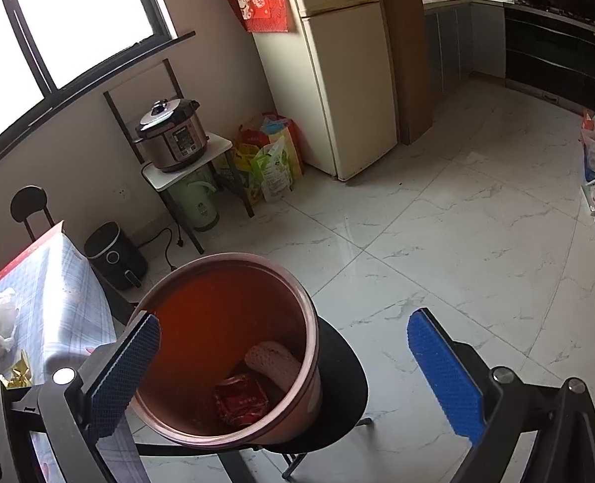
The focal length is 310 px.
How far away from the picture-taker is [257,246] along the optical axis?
1.423 m

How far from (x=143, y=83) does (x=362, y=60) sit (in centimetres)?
106.5

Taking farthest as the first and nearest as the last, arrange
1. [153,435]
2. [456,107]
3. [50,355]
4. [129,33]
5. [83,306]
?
[456,107] > [129,33] > [153,435] > [83,306] > [50,355]

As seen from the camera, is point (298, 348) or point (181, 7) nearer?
point (298, 348)

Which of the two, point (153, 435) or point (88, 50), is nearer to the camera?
point (153, 435)

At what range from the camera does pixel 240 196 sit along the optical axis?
156.7cm

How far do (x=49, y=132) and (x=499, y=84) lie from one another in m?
3.305

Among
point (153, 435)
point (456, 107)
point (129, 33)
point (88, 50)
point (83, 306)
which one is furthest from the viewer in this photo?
point (456, 107)

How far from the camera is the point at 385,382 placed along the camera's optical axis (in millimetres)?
886

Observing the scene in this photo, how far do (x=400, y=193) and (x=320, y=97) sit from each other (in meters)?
0.602

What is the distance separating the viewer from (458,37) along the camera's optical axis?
184.5cm

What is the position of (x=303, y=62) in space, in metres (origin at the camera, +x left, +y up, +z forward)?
(-0.037, 0.771, 1.169)

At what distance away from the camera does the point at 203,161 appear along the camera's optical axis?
48.23 inches

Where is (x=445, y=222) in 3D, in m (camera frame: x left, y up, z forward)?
(-0.662, 0.079, 1.262)

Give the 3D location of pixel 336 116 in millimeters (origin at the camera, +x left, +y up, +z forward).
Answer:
(-181, 563, 1302)

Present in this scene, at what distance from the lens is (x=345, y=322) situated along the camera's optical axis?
1073 millimetres

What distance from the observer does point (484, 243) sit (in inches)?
44.48

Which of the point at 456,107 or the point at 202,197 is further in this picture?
the point at 456,107

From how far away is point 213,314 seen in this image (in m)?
0.460

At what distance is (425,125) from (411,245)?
959 mm

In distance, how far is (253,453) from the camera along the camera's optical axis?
2.645ft

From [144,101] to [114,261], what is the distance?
2.645ft

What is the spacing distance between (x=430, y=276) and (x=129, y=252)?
1.370 metres
